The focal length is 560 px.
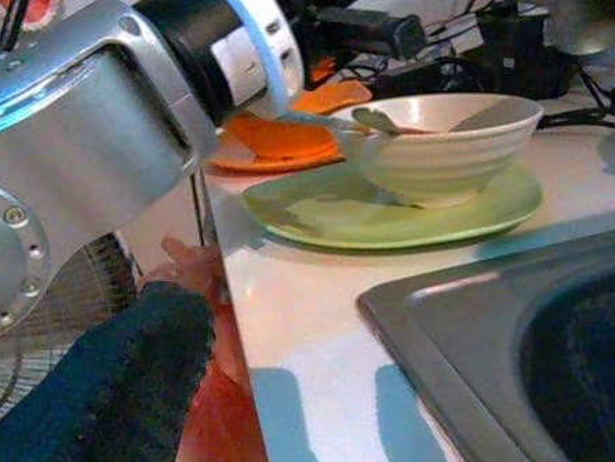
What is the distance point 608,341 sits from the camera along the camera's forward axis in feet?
0.279

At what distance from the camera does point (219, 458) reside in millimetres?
508

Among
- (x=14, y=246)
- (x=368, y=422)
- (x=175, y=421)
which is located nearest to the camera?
(x=175, y=421)

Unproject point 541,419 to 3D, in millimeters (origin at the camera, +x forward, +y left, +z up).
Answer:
(206, -91, -74)

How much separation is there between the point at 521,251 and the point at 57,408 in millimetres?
294

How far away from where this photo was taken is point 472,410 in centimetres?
20.3

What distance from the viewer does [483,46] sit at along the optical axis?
0.750 m

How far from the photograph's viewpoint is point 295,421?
0.709ft

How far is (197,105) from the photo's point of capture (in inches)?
7.62

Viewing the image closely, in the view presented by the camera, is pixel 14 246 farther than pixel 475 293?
No

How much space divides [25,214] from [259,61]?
0.092m

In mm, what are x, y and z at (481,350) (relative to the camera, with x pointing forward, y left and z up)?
(238, -77, -53)

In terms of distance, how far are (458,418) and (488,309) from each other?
82mm

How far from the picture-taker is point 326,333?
27.1 centimetres

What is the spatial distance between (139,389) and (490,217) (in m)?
0.316

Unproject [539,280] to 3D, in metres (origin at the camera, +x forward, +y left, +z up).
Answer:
(0.289, -0.125, -0.027)

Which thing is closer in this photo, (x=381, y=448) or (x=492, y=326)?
(x=381, y=448)

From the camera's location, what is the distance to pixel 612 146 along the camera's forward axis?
1.603 feet

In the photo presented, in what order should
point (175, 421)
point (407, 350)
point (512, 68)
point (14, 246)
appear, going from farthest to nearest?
point (512, 68) > point (407, 350) > point (14, 246) > point (175, 421)

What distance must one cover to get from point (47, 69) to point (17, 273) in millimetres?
62

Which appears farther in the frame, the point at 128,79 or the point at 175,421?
the point at 128,79

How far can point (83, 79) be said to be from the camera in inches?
6.61

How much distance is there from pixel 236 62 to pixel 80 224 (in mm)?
75
